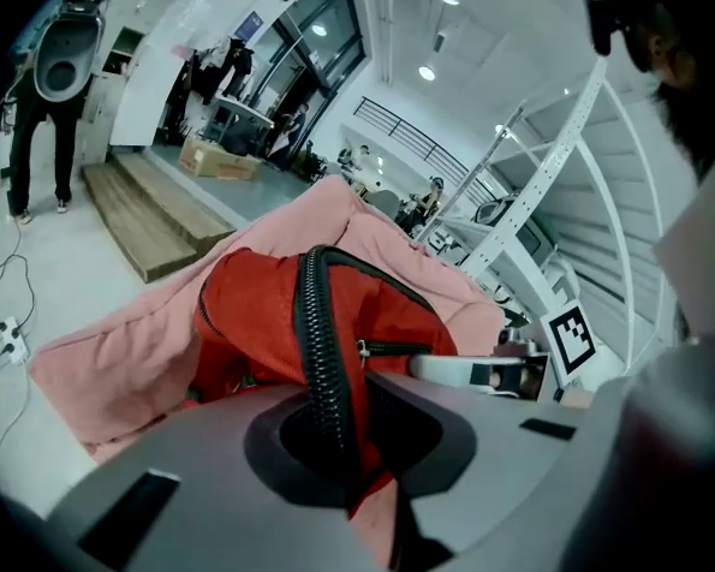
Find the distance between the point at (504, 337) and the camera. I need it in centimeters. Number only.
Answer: 17.9
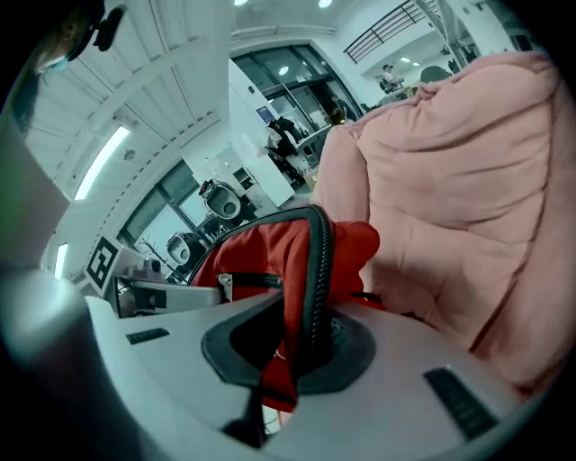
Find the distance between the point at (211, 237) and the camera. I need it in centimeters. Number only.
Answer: 295.0
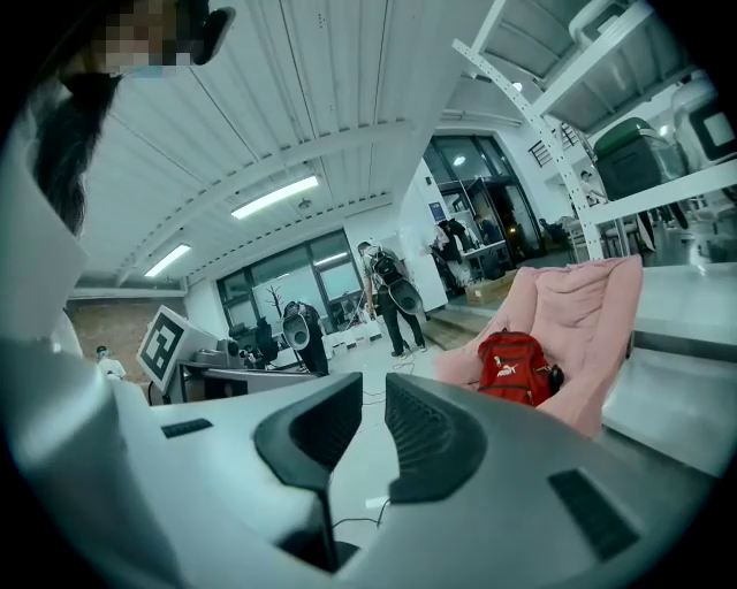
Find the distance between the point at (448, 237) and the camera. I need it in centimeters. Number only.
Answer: 320.1
